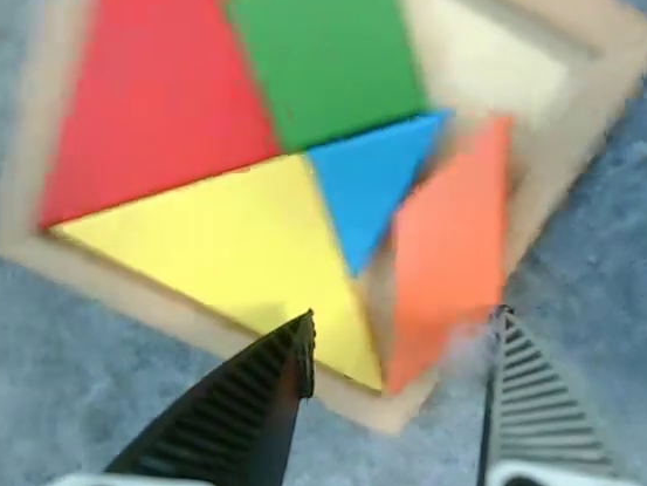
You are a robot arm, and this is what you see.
How far does the camera sit from the green square at (327,49)? Use a full sentence. Looking through the camera, the green square at (327,49) is about 4.5 inches away.
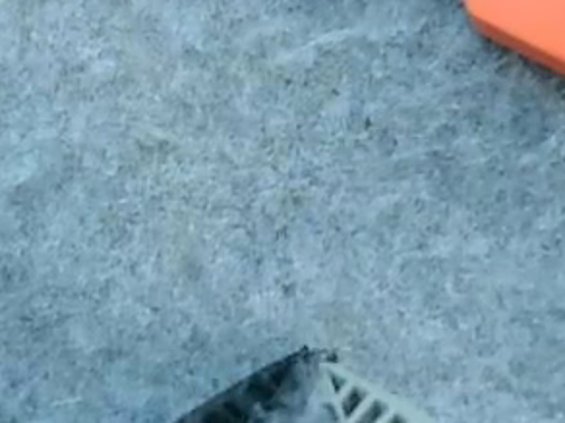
How far does the camera sit from pixel (473,192)? Use a full sentence. Looking through the camera, pixel (473,192) is about 5.3 inches away.
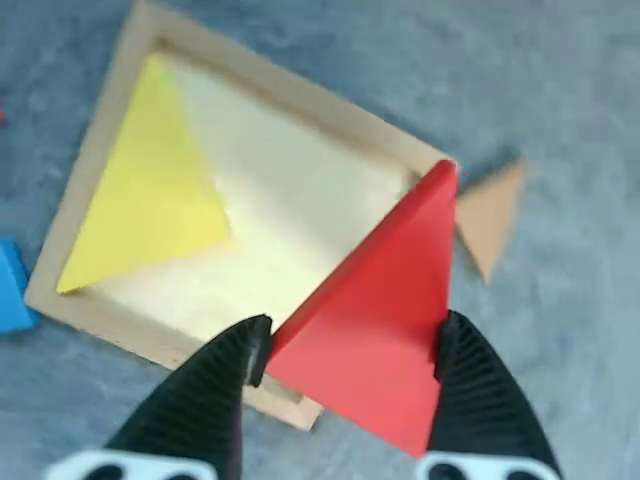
How far does the camera sit from pixel (563,247)? Use a full sentence. Looking through the camera, pixel (563,247) is about 7.0 inches away.
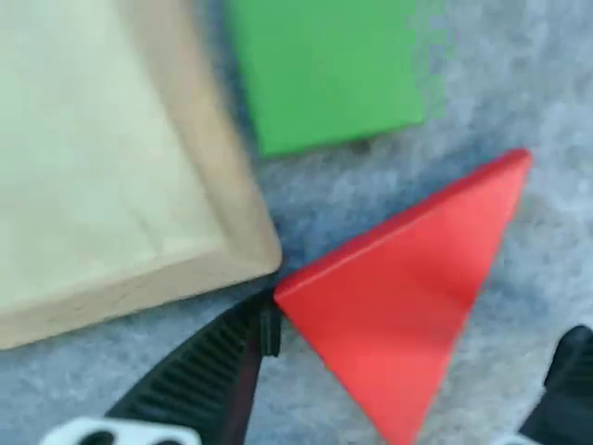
How far does the camera sit from pixel (211,298)? Use a full sentence. Looking through the camera, pixel (211,298) is about 4.6 inches away.
